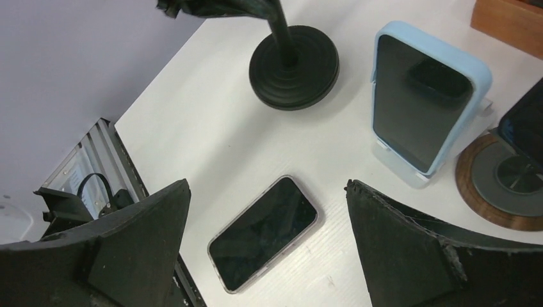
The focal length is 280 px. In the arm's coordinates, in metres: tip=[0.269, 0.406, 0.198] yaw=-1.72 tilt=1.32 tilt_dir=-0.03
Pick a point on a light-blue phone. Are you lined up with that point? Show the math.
Light-blue phone: at (422, 96)
Spot straight below the gripper: (341, 230)
Gap right in the image ≈ 0.090 m
Gap up in the image ≈ 0.068 m
Image right, in the arm's axes = (cos(yaw), sin(yaw)) = (cos(-1.72), sin(-1.72)) = (-0.149, -0.989)
Image up, in the arm's axes = (-sin(yaw), cos(yaw)) = (0.989, -0.149)
Move = gap right × image right + gap up × image up = 0.090 × (-0.149, -0.989) + 0.068 × (0.989, -0.149) = (0.054, -0.099) m
New position = tip + move = (0.269, 0.406) + (0.054, -0.099) = (0.323, 0.307) m
Length of the move = √(0.054² + (-0.099)²) = 0.113 m
Lined up (within 0.02 m)? 0.113 ≥ 0.02, so no
